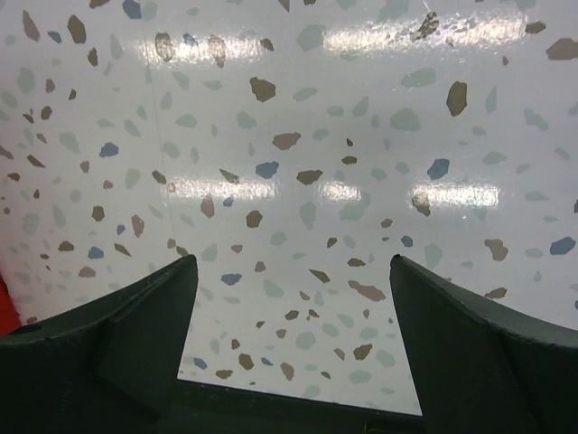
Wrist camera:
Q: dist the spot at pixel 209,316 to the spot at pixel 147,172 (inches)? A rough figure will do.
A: 5in
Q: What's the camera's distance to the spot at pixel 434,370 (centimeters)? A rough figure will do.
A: 10cm
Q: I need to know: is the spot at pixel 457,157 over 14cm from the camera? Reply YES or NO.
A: YES
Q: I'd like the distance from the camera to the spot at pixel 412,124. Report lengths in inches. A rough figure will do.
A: 9in
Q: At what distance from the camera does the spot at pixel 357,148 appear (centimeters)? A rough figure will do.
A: 25cm
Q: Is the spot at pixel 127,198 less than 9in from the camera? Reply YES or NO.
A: NO
